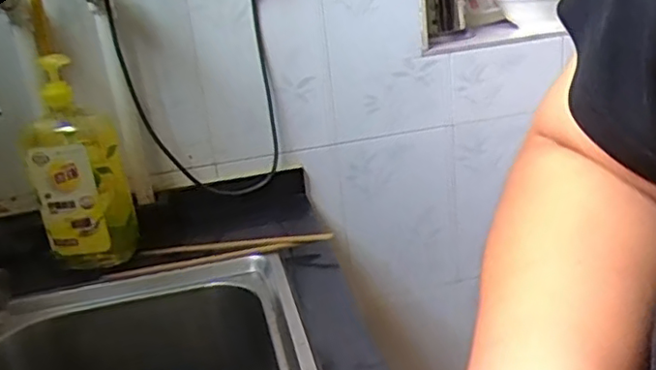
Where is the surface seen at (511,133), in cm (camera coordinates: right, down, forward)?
(33.5, -9.5, 113.8)

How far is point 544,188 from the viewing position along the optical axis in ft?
0.966

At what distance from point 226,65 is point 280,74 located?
0.294 ft

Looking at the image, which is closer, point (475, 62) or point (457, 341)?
point (475, 62)

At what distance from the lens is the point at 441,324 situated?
1232 mm

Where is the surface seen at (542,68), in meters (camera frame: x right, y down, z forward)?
(0.382, -0.208, 1.109)

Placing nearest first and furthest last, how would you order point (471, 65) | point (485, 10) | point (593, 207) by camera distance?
point (593, 207)
point (471, 65)
point (485, 10)

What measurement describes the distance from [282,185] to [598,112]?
770mm

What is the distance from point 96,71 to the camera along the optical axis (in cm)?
93.2

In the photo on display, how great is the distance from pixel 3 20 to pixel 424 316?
0.872m

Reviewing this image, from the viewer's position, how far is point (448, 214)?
3.786 feet

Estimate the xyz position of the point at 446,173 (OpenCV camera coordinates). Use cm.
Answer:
(21.0, -2.0, 110.4)

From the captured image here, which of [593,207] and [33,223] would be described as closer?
[593,207]

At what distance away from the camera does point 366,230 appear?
3.604 ft

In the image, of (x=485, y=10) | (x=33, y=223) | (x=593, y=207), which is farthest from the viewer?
(x=485, y=10)

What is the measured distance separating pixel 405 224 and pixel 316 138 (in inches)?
9.48

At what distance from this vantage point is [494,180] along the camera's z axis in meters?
1.172

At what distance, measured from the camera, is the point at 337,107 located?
3.344ft

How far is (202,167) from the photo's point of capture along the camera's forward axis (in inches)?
39.04

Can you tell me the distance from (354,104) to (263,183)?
19.7 cm

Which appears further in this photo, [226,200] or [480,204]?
[480,204]

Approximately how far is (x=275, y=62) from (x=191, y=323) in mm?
405

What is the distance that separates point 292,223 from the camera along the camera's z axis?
1.026 m
